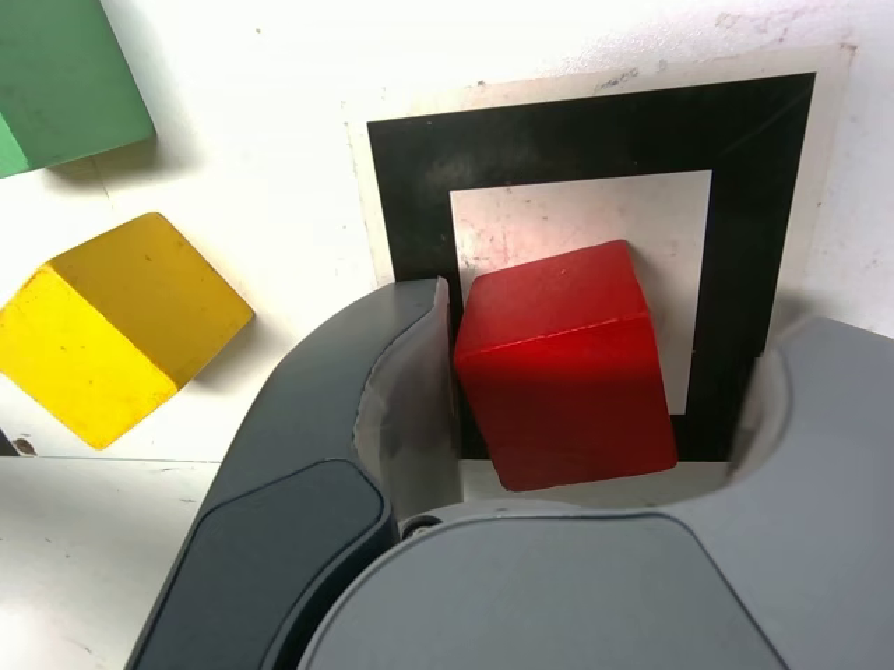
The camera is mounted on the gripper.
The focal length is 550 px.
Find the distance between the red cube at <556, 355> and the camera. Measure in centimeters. 11.1 centimeters.
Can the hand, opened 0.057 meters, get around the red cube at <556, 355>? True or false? True.
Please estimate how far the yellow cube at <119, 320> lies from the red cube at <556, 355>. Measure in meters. 0.100 meters.
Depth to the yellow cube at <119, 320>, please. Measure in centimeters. 12.6 centimeters.
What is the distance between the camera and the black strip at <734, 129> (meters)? 0.120 meters.
